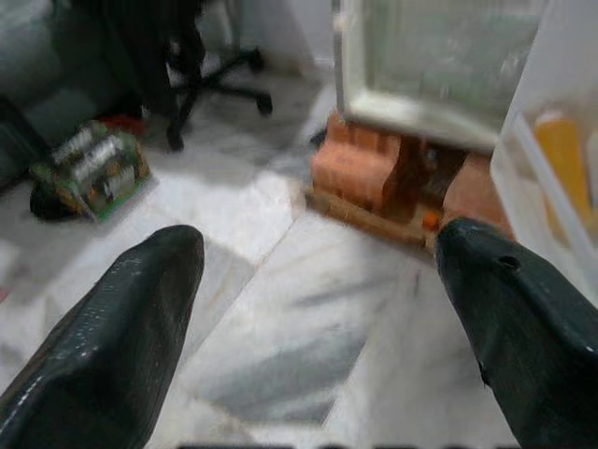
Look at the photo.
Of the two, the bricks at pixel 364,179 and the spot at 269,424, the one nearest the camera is the spot at 269,424.
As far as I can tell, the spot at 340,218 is 1035 millimetres from the camera.
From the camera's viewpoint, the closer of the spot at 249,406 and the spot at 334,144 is the spot at 249,406.
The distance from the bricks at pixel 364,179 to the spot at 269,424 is 588 millimetres.
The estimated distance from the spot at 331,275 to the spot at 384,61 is 530 millimetres.
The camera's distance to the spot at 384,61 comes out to 890 millimetres.
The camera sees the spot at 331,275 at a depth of 934 millimetres.
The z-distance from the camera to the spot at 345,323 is 857 millimetres.
